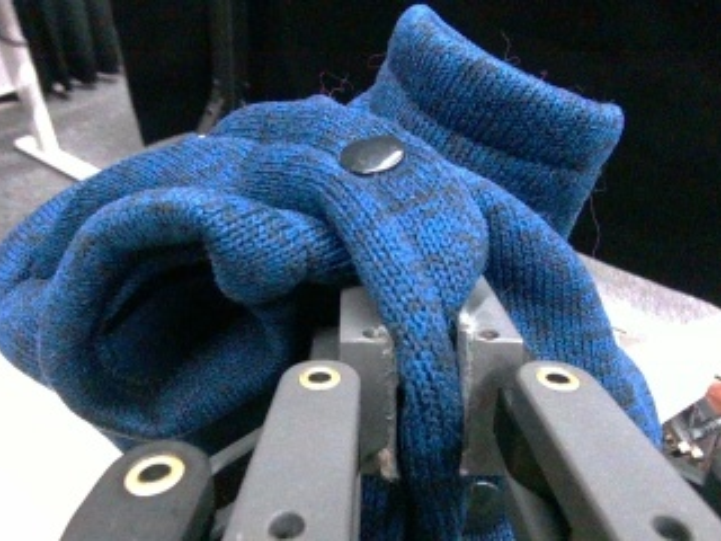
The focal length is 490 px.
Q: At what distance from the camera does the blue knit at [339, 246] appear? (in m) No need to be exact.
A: about 0.09 meters
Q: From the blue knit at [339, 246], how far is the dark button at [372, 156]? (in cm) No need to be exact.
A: about 2 centimeters
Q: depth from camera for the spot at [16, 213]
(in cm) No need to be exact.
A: about 151 centimeters
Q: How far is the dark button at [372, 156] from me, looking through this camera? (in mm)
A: about 95 millimeters
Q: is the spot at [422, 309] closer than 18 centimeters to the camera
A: yes
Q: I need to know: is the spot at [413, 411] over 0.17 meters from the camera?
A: no
